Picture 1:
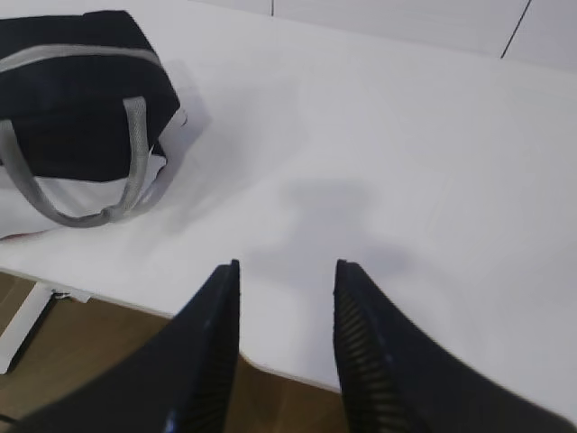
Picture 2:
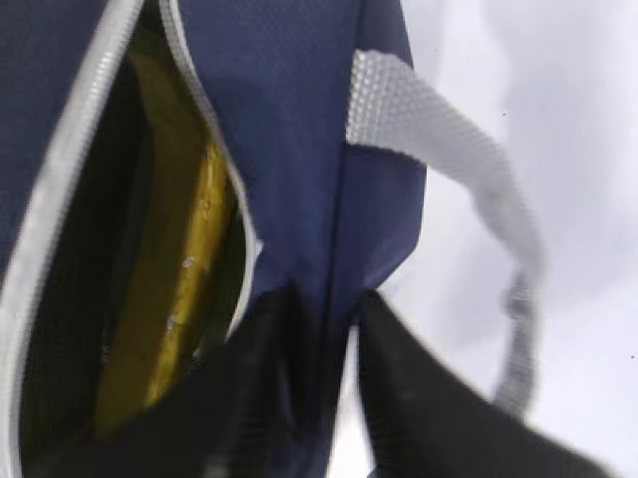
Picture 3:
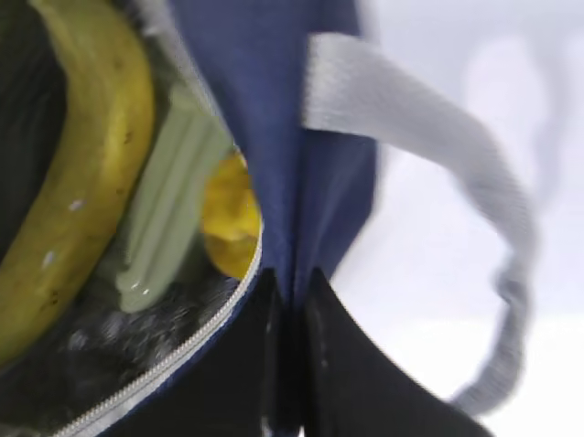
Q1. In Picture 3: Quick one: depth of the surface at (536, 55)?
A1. It's about 21.5 centimeters away.

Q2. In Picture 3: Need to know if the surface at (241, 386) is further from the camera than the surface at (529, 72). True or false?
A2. False.

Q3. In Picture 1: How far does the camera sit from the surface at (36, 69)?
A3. I'd estimate 41.2 centimeters.

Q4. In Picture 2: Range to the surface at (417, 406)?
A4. It's about 7.2 centimeters away.

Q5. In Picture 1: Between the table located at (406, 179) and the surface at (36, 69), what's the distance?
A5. I get 43.8 centimeters.

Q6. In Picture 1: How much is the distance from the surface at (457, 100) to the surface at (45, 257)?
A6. Approximately 60.8 centimeters.

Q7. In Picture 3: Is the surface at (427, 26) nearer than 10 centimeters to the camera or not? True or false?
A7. False.

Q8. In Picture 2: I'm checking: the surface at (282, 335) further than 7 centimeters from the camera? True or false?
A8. True.

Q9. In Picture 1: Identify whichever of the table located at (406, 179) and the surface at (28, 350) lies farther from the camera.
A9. The surface at (28, 350), it's more distant.

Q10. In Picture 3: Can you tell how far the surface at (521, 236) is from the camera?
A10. Its depth is about 22.0 centimeters.

